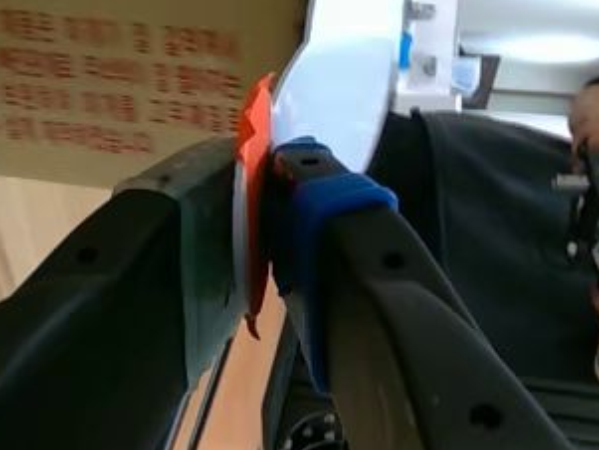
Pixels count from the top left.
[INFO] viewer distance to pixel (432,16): 2660 mm
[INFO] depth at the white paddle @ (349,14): 151 mm
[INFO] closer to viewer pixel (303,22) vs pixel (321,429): pixel (303,22)
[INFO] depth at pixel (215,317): 112 mm
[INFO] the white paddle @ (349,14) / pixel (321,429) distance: 739 mm
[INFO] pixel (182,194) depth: 100 mm
